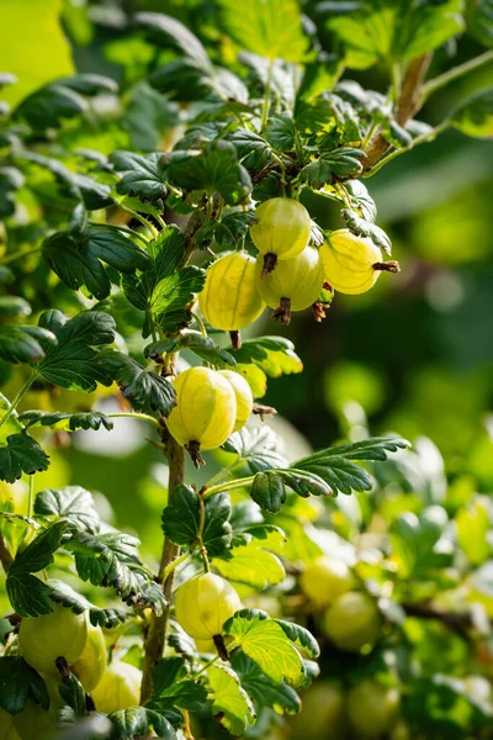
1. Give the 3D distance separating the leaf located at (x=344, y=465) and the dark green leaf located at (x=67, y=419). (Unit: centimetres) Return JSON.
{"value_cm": 7.7}
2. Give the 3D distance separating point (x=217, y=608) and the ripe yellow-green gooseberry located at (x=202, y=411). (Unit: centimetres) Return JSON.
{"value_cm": 5.9}
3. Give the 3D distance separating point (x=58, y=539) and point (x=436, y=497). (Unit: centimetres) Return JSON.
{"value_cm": 24.3}
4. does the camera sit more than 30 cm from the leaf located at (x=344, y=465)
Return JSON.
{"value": true}
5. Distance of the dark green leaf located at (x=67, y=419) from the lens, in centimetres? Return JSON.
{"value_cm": 37.9}
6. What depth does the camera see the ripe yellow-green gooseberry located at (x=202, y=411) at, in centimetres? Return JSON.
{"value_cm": 36.6}
